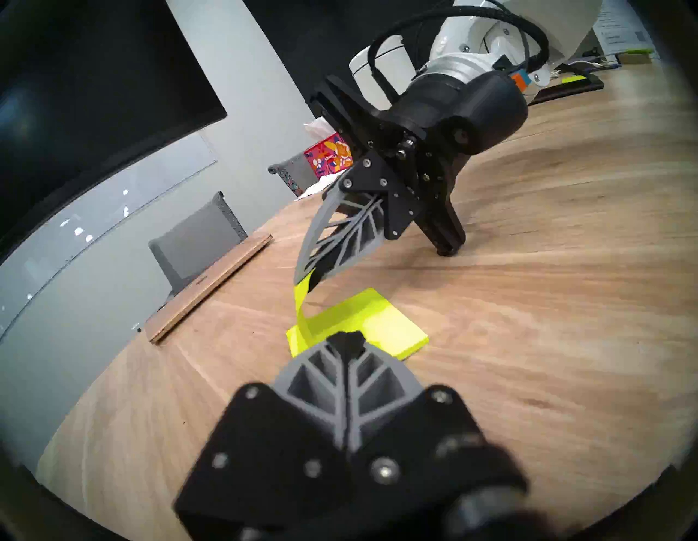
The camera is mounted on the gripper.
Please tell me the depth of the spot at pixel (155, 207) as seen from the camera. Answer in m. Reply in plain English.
The spot at pixel (155, 207) is at a depth of 2.029 m.
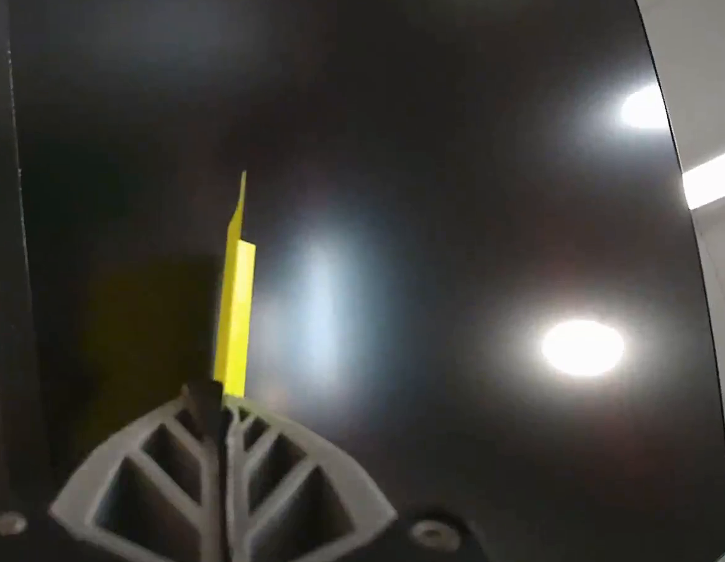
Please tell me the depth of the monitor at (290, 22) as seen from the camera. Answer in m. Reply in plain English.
The monitor at (290, 22) is at a depth of 0.218 m.
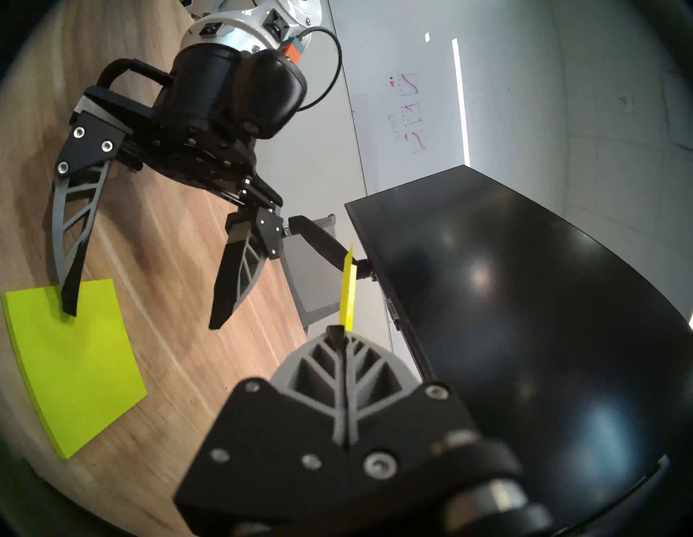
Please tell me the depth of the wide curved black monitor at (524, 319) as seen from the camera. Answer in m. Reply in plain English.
The wide curved black monitor at (524, 319) is at a depth of 0.316 m.
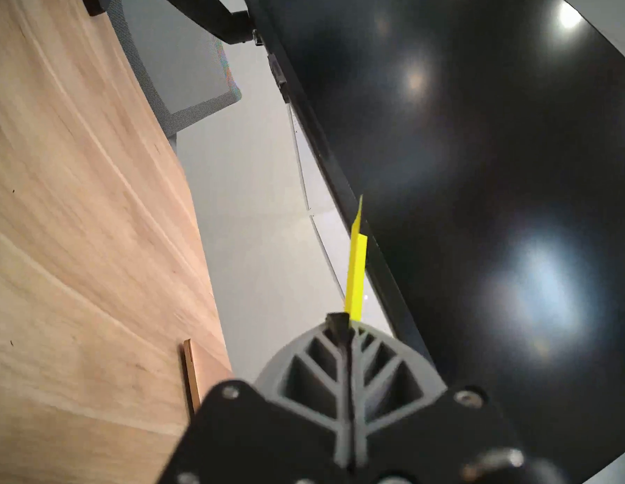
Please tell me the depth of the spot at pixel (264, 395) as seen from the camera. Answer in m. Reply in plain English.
The spot at pixel (264, 395) is at a depth of 0.078 m.
